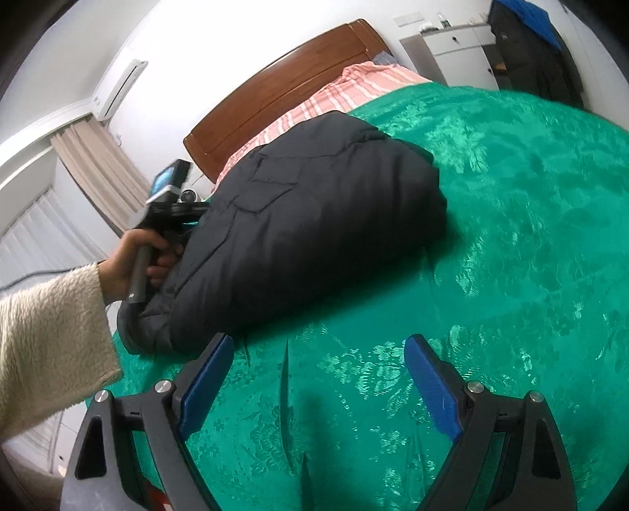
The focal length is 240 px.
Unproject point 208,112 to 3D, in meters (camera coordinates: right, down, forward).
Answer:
(-0.947, -1.360, 1.599)

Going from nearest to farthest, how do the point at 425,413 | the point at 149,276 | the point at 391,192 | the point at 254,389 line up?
the point at 425,413
the point at 391,192
the point at 254,389
the point at 149,276

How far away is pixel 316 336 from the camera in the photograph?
0.568 ft

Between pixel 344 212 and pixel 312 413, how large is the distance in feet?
0.417

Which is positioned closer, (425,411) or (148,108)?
(425,411)

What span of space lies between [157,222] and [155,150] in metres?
2.437

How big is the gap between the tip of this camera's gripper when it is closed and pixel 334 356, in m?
0.034

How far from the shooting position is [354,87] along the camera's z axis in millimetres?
1176

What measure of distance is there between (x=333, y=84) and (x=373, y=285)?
1.653 metres

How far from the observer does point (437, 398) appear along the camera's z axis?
70 mm

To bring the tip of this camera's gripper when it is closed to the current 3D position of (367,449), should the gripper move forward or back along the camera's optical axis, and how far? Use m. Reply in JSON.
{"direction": "back", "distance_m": 0.030}

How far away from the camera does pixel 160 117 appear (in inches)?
63.09

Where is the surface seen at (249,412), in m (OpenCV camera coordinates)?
(-0.052, 0.110, 0.157)

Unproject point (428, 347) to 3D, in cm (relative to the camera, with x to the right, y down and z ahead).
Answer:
(4.8, 3.4, 9.2)

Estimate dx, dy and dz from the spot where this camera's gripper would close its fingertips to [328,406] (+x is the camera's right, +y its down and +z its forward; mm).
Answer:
(5, 48, 1)

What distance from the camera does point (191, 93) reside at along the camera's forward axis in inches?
57.89

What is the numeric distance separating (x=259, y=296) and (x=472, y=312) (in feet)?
0.478

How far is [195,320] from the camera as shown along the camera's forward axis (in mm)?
191

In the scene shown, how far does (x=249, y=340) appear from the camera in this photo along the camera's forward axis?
0.692 ft

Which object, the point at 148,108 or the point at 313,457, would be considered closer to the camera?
the point at 313,457

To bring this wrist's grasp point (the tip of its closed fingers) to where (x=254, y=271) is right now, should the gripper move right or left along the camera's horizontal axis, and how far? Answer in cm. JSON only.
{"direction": "left", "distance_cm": 4.5}

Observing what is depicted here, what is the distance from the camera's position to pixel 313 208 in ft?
0.481

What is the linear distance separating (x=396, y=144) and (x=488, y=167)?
0.126 m

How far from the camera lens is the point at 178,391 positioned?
65mm

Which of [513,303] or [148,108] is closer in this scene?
[513,303]

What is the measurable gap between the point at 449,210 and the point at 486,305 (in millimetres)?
100

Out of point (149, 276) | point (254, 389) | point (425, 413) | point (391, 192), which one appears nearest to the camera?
point (425, 413)
